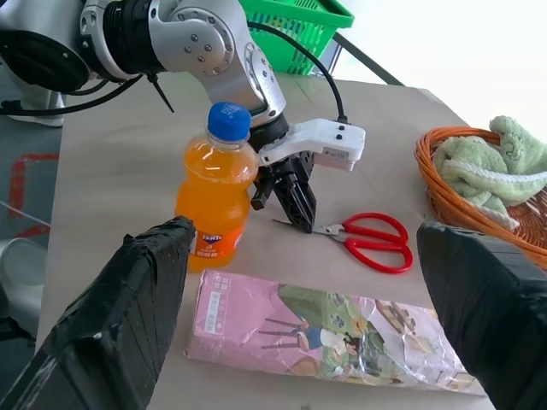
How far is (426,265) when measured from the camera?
0.307 ft

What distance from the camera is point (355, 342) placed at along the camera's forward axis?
23.2cm

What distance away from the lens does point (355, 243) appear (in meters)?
0.363

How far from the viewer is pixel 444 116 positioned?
0.687 meters

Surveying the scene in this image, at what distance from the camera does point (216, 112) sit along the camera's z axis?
0.719 feet

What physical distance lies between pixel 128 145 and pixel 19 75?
5.05 inches

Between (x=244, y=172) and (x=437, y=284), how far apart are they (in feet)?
0.555

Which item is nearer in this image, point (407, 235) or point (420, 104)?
point (407, 235)

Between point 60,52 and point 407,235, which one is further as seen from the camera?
point 407,235

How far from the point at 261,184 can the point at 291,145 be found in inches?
2.11

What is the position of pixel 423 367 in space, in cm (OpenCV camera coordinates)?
(10.7, 11.3, 23.2)

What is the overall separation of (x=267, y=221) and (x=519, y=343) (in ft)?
0.994

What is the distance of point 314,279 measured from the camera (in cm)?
32.2

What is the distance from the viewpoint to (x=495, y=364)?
6.7 cm

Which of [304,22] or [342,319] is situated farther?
[304,22]

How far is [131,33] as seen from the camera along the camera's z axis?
25.6cm

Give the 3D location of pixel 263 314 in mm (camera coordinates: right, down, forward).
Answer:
(-4, 75, 230)

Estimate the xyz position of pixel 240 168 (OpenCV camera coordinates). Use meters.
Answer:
(-0.020, -0.025, 0.236)

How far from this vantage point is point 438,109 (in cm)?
70.5

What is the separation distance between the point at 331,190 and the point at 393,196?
0.089 m

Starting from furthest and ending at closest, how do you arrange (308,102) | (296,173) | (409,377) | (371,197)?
(308,102) → (371,197) → (296,173) → (409,377)

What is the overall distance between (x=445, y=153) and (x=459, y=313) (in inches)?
16.64

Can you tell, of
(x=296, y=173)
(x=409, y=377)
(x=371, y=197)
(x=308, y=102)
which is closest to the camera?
(x=409, y=377)
